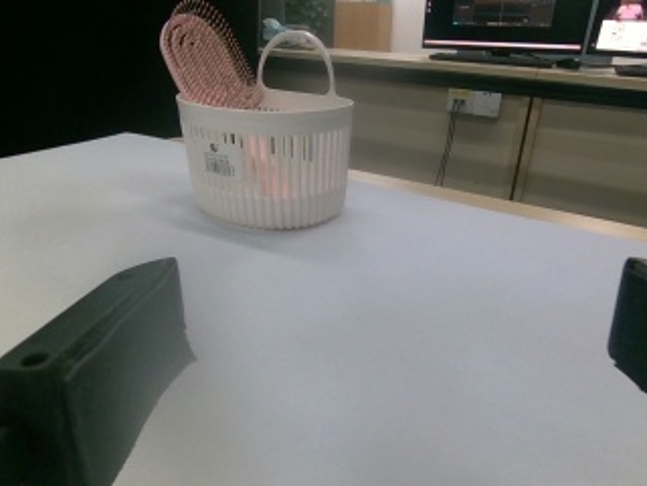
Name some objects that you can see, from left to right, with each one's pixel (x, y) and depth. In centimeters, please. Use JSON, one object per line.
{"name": "pink hair brush", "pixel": [199, 47], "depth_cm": 39.5}
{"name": "white plastic basket", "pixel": [282, 163], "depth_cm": 34.7}
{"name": "white power outlet", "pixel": [484, 104], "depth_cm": 143.2}

